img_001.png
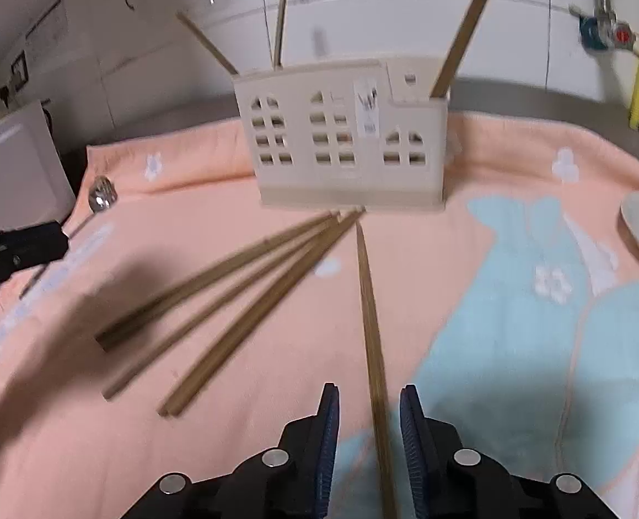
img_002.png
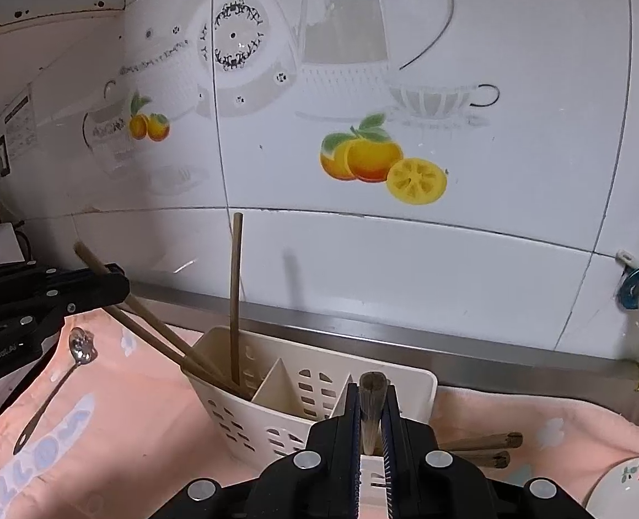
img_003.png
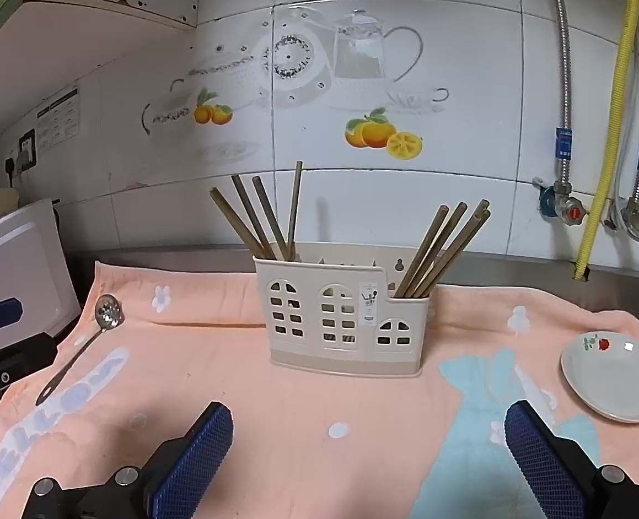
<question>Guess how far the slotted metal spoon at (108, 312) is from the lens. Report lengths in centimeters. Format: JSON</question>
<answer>{"estimate_cm": 52.5}</answer>
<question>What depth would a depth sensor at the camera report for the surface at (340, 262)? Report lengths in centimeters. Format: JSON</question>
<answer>{"estimate_cm": 40.6}</answer>
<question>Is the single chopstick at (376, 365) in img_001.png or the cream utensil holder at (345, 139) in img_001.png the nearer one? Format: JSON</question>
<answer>{"estimate": "single chopstick"}</answer>
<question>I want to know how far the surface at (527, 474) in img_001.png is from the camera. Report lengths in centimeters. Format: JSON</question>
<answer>{"estimate_cm": 11.1}</answer>
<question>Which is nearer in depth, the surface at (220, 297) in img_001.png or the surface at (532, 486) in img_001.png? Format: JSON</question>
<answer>{"estimate": "surface at (532, 486) in img_001.png"}</answer>
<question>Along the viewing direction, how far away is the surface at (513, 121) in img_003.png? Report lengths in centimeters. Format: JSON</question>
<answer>{"estimate_cm": 36.6}</answer>
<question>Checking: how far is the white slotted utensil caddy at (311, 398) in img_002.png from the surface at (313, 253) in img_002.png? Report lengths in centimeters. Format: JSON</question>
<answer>{"estimate_cm": 13.1}</answer>
